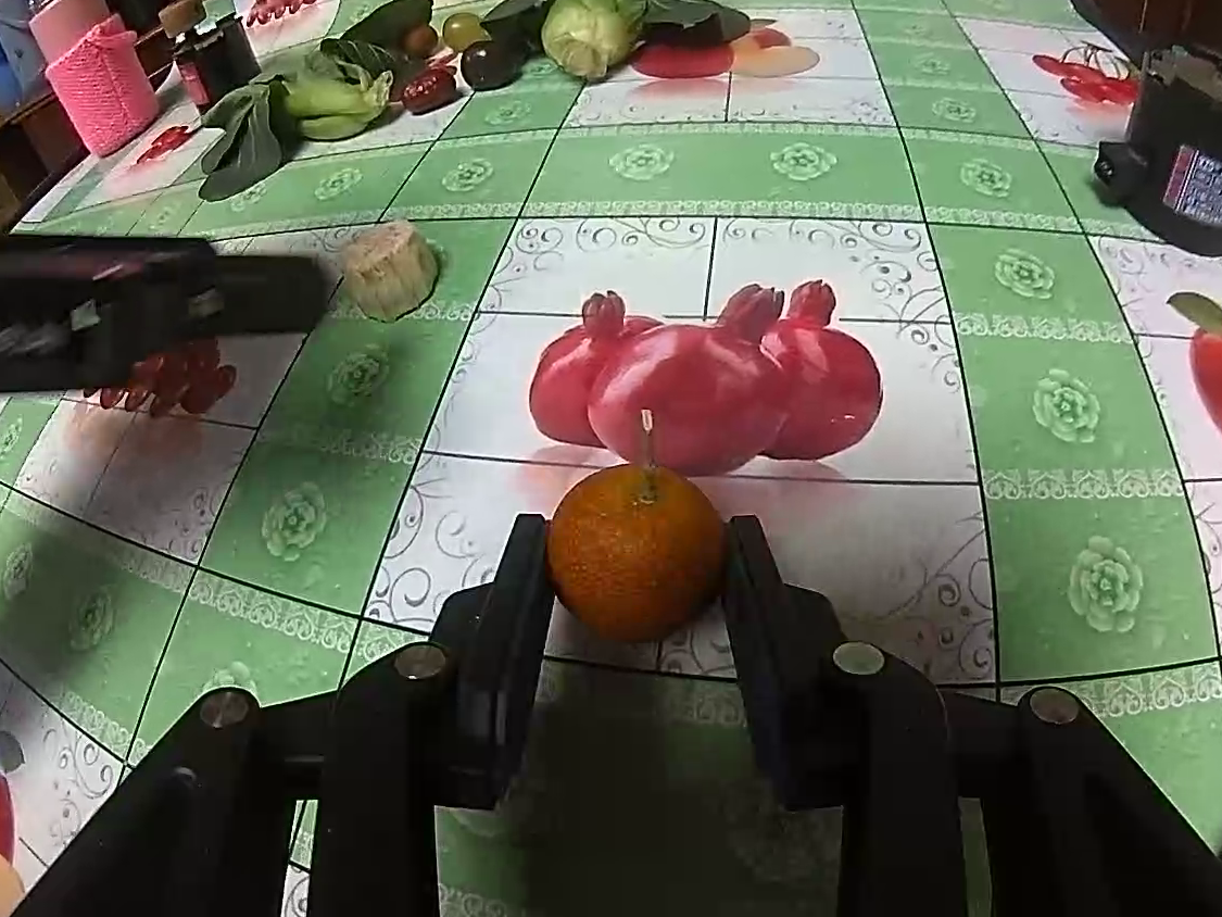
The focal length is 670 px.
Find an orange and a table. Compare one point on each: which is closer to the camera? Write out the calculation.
Orange: at (638, 555), depth ≈ 9.9 cm
Table: at (1029, 180), depth ≈ 20.4 cm
Depths: 9.9 < 20.4
Answer: orange
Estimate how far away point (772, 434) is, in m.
0.153
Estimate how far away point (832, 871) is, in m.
0.088
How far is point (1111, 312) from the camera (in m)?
0.159
